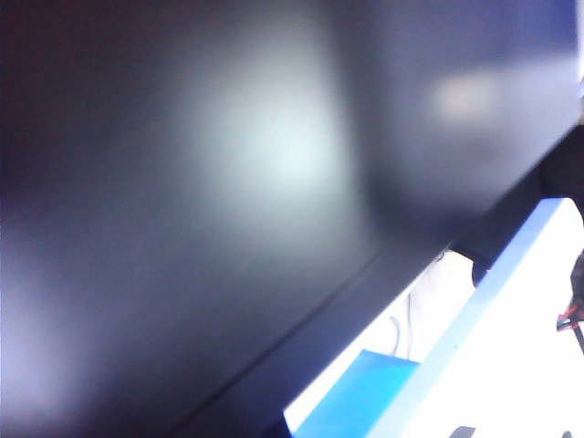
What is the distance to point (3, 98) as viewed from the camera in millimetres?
44

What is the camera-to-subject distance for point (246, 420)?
2.75 inches

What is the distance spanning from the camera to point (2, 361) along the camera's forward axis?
0.153 ft

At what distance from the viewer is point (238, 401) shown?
0.225 ft

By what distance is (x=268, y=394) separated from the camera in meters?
0.07
